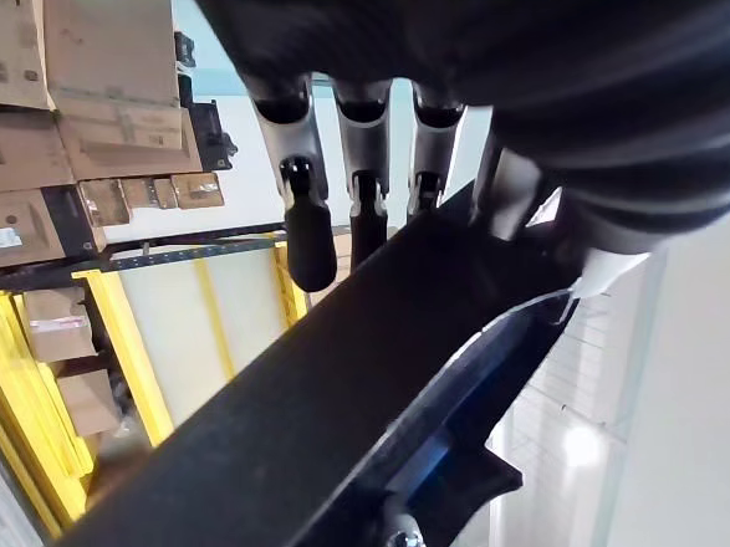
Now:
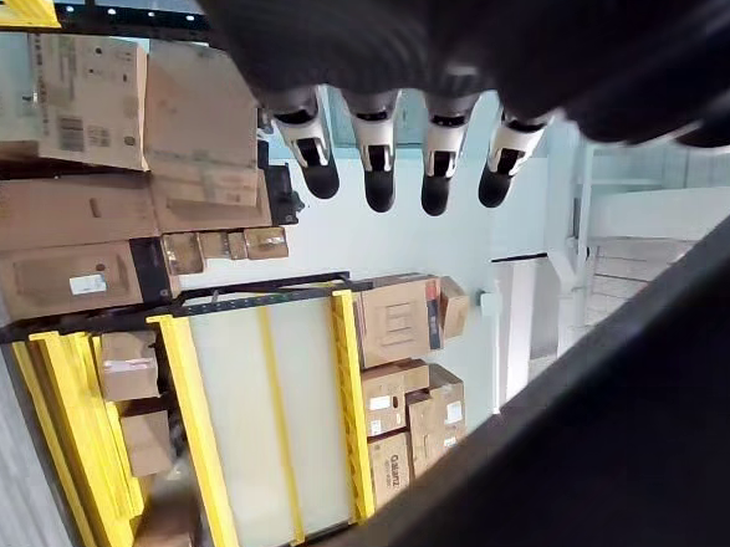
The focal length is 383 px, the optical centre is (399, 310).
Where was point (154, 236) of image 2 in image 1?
[70, 184]
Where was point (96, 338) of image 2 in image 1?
[17, 297]
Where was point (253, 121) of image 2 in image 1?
[171, 52]
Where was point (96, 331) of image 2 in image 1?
[16, 289]
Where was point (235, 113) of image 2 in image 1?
[151, 44]
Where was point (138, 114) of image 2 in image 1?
[37, 45]
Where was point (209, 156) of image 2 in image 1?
[125, 93]
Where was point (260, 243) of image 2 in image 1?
[191, 190]
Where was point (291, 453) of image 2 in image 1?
hidden
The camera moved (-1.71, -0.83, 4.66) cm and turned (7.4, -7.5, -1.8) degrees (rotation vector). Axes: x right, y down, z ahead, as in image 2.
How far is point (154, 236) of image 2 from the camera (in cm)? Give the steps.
Same point in image 1: (70, 184)
Lens distortion: small
Without the rotation = (70, 184) rotated by (-7.4, 7.5, 1.8) degrees = (160, 238)
Shift in x = 160 - 154 = 6 px, too small to triangulate
Depth ≈ 131.9 cm
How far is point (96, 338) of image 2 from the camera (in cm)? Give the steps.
Same point in image 1: (17, 297)
Lens distortion: small
Without the rotation = (17, 297) rotated by (-7.4, 7.5, 1.8) degrees = (105, 335)
Shift in x = 105 - 96 = 9 px, too small to triangulate
Depth ≈ 123.5 cm
